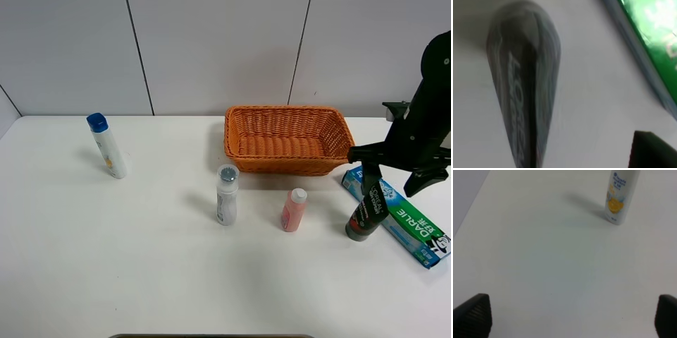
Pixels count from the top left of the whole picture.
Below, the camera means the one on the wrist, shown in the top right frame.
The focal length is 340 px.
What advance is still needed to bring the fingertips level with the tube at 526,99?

17 millimetres

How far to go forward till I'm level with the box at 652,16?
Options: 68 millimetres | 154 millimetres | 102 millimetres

102 millimetres

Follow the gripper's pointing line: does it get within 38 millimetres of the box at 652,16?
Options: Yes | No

No

